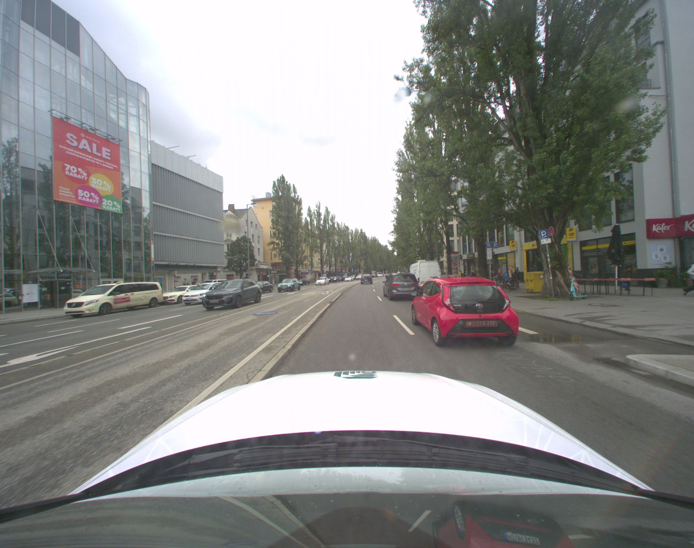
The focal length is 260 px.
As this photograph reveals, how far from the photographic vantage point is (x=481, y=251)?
21019mm

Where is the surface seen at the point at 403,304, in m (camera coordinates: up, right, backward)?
(-1.57, 2.56, -12.74)

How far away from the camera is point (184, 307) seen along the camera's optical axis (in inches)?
660

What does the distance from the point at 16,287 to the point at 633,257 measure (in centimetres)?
4361

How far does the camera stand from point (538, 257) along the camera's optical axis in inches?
562

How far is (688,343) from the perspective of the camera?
5017mm

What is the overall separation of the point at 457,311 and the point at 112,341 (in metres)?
7.99

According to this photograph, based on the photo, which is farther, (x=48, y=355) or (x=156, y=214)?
(x=156, y=214)

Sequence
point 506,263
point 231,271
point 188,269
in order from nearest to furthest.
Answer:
point 506,263, point 188,269, point 231,271

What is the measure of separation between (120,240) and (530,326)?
33489 millimetres

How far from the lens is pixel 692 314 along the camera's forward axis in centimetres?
750

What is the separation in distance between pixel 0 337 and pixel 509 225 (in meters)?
21.7

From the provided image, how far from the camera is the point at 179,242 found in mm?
38258

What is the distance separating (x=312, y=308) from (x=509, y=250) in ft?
93.4

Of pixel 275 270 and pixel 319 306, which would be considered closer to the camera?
pixel 319 306

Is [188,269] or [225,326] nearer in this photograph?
[225,326]

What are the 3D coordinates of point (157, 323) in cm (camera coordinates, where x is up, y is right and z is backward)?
(-191, -737, -985)

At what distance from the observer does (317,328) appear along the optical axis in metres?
7.55

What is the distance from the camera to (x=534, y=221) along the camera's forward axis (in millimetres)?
14831

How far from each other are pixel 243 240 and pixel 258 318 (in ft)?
175

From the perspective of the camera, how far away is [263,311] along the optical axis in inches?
414

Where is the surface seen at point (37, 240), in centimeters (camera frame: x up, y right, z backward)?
(244, -2399, -1983)

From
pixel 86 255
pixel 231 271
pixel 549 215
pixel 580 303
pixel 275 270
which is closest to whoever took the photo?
pixel 580 303
